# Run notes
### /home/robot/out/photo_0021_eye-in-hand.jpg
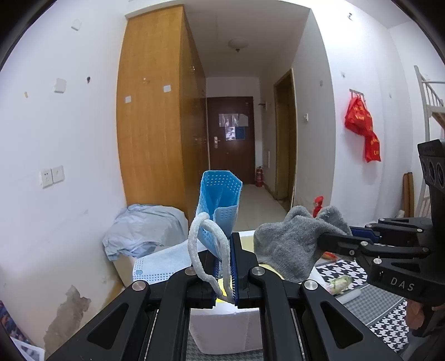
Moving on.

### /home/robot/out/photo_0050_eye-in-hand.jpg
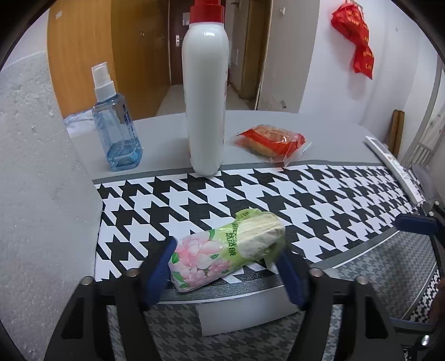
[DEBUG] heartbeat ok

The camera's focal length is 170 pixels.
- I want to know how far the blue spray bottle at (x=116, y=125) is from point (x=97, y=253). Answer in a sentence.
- The distance of the blue spray bottle at (x=116, y=125) from point (x=97, y=253) is about 0.13 m.
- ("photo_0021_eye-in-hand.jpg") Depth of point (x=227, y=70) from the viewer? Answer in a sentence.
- Looking through the camera, point (x=227, y=70) is about 2.87 m away.
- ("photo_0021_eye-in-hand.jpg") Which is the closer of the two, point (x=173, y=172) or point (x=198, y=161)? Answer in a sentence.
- Comparing point (x=173, y=172) with point (x=198, y=161), the nearer to the camera is point (x=173, y=172).
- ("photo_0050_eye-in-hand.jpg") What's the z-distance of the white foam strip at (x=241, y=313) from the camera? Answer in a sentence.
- Seen from the camera, the white foam strip at (x=241, y=313) lies at a depth of 0.09 m.
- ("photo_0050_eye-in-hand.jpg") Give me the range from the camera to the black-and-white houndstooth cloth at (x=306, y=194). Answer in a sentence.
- The black-and-white houndstooth cloth at (x=306, y=194) appears at a camera distance of 0.17 m.
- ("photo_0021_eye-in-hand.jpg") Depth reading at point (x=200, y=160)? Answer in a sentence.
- The depth at point (x=200, y=160) is 2.36 m.
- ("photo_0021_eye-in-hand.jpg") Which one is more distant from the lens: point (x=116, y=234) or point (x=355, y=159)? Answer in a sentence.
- Of point (x=116, y=234) and point (x=355, y=159), the camera is farther from point (x=355, y=159).
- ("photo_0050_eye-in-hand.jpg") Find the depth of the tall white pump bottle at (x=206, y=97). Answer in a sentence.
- The tall white pump bottle at (x=206, y=97) is at a depth of 0.11 m.
